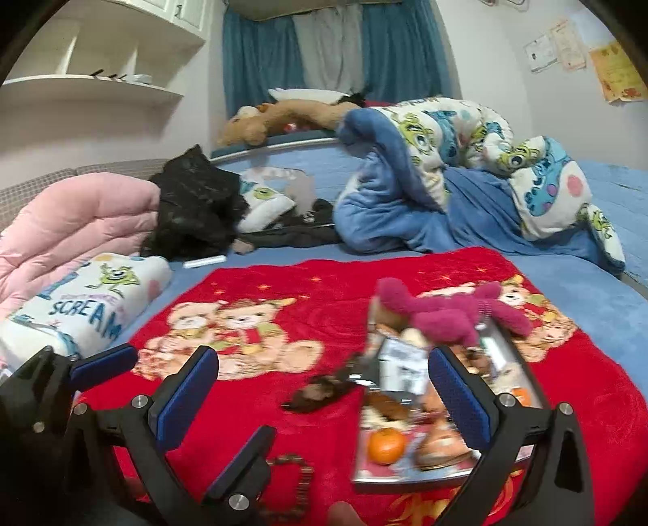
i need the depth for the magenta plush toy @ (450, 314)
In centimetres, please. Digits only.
26.1

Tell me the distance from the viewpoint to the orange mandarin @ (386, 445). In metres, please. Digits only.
0.180

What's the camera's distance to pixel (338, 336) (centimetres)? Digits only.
41.6

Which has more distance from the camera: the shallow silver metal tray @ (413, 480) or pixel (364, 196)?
pixel (364, 196)

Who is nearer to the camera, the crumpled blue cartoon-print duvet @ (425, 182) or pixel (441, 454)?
pixel (441, 454)

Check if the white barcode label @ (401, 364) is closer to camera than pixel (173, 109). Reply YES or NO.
YES

